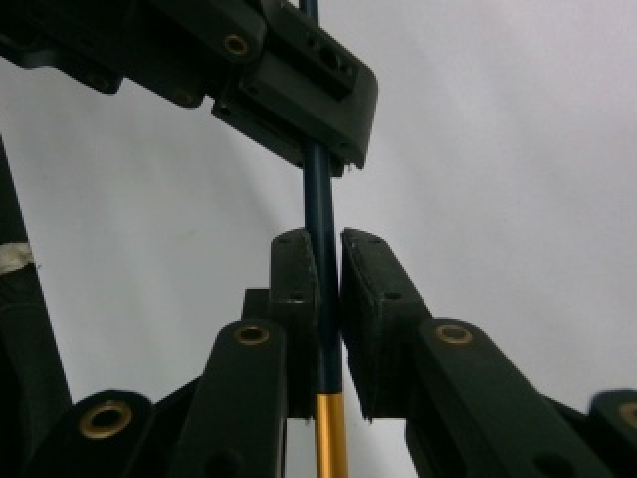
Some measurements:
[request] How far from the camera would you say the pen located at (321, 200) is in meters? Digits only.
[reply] 0.097
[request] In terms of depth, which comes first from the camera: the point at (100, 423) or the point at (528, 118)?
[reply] point at (100, 423)
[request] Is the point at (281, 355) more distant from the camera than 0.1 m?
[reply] no
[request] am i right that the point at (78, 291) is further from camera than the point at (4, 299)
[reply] no
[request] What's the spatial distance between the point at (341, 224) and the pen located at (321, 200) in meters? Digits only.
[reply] 0.090
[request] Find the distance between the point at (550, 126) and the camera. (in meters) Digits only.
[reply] 0.192
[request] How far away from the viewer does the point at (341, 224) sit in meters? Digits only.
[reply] 0.187
